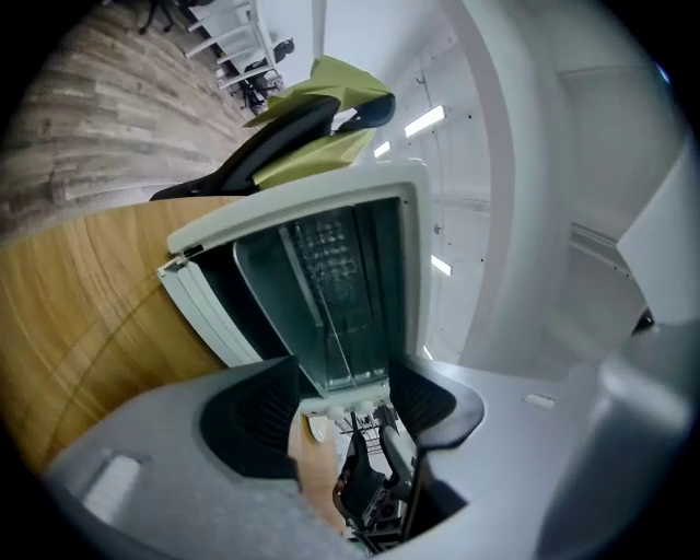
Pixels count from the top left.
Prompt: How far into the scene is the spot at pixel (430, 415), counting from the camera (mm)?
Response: 70

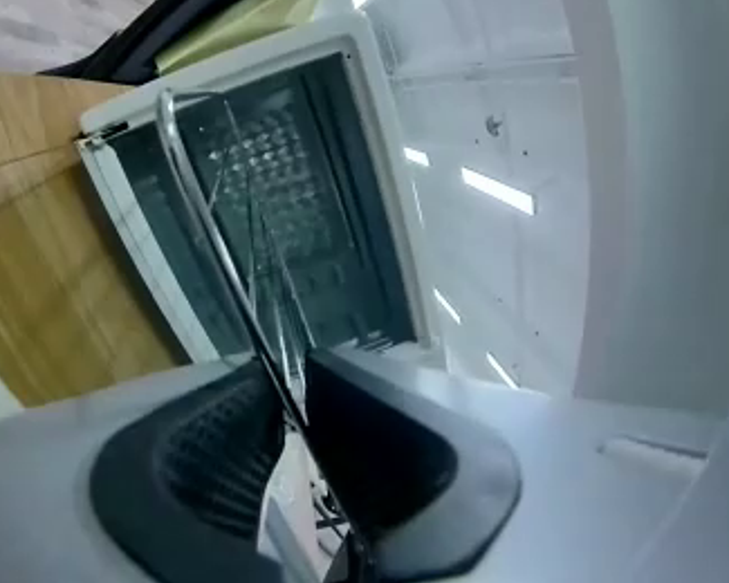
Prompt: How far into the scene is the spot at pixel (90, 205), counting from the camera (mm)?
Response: 228

